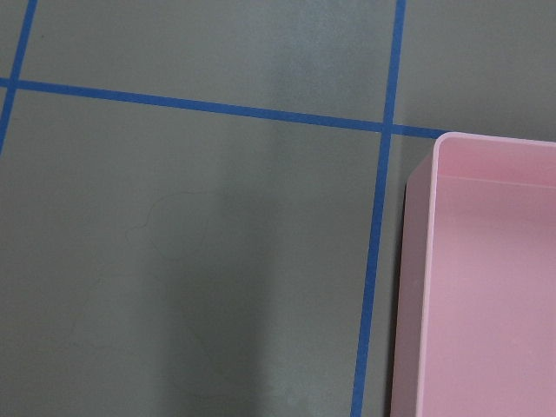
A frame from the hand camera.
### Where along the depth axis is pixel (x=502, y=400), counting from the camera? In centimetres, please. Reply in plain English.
Measured from the camera, pixel (x=502, y=400) is 38 cm away.

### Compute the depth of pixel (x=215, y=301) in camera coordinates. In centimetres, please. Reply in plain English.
The estimated depth of pixel (x=215, y=301) from the camera is 40 cm.

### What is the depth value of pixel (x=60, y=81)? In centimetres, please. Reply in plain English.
In this image, the depth of pixel (x=60, y=81) is roughly 43 cm.

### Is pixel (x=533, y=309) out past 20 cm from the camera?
Yes.

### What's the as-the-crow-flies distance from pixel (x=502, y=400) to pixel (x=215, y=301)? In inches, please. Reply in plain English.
Pixel (x=502, y=400) and pixel (x=215, y=301) sit about 11 in from each other.

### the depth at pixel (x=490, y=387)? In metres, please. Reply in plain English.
The distance between the lens and pixel (x=490, y=387) is 0.38 m.

